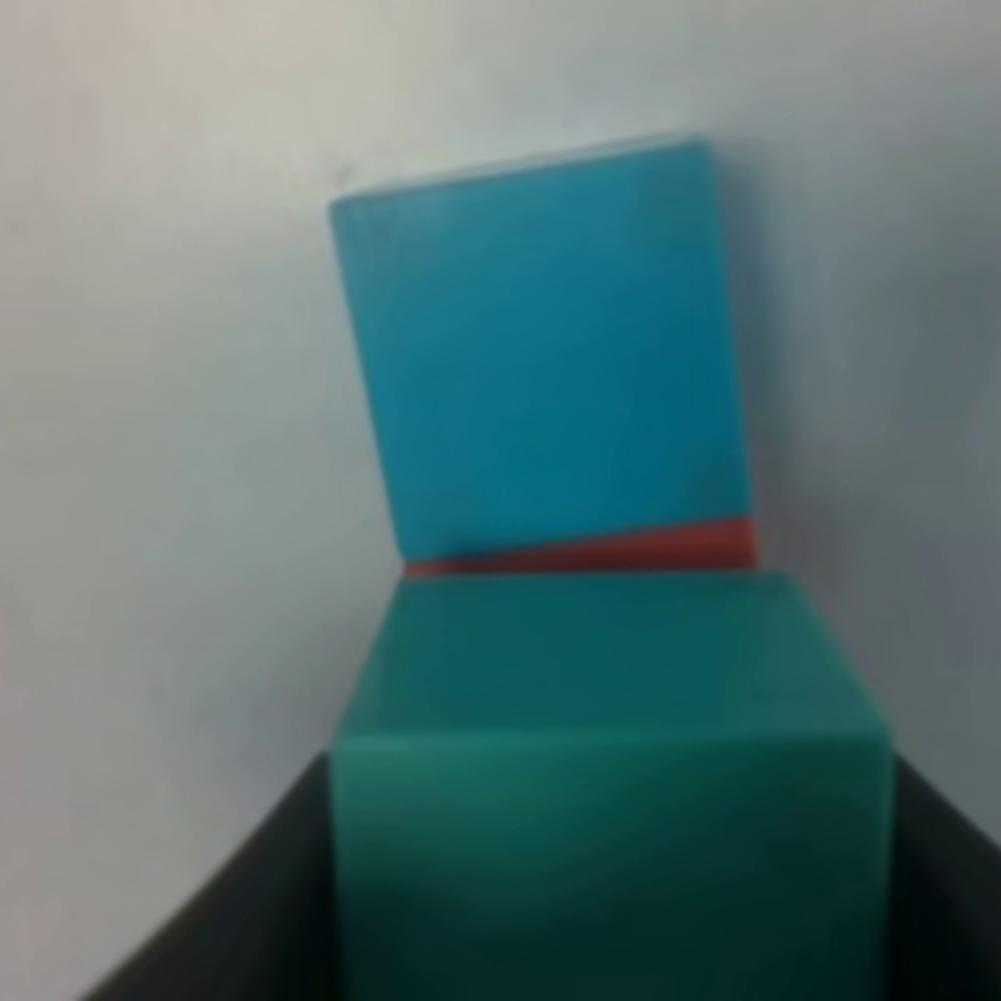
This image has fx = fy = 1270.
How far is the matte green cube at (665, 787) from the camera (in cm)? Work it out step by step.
True size ≈ 5.1 cm
Opposite edges: (332, 787), (891, 787)
Apparent size = 891 − 332 = 559 px
Distance = focal length × true size / apparent size = 1270 × 5.1 / 559 = 11.6 cm
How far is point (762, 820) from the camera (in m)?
0.116
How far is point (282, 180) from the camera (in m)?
0.167
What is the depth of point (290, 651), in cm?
18.6
